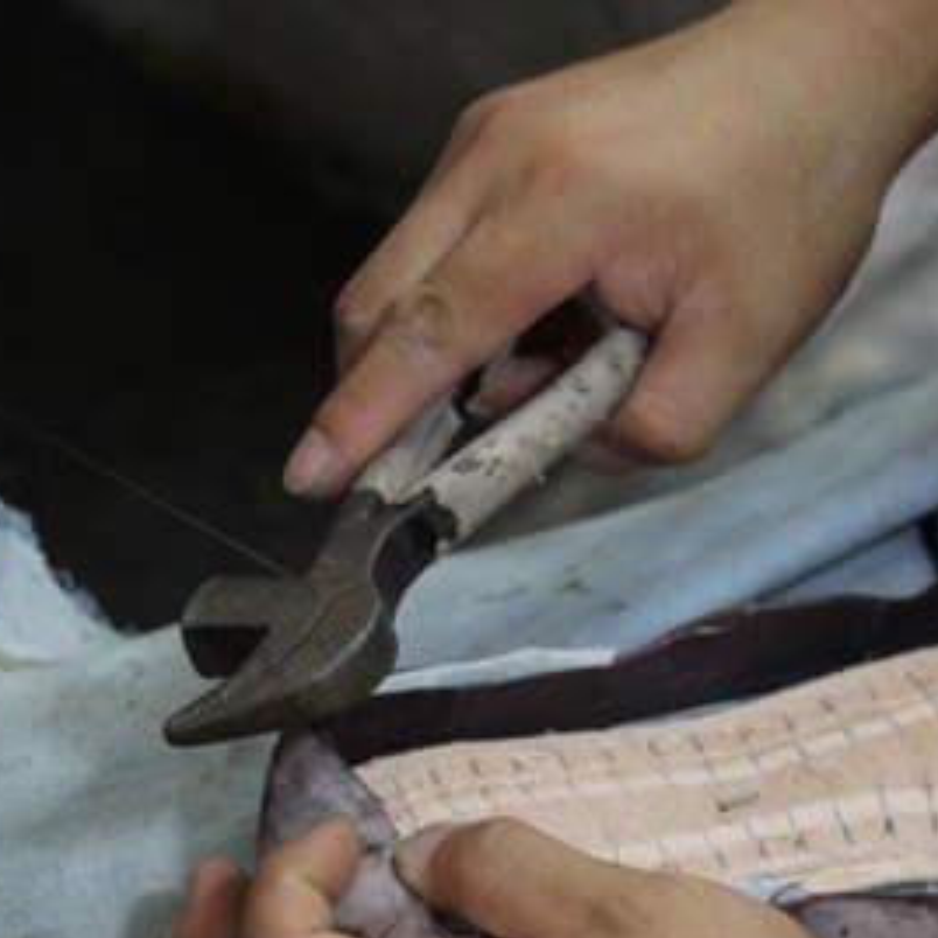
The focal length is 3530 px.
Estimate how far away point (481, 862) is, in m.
0.89
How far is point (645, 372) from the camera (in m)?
1.04
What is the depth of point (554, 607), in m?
1.09
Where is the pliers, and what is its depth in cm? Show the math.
Pixel: (379, 554)
Edge pixels: (169, 740), (635, 330)
Span in pixels = √((635 - 169)² + (740 - 330)²) = 621 px
Physical span ≈ 16.0 cm
Distance = focal length × physical span / span in pixels = 3530 × 16.0 / 621 = 91.0 cm
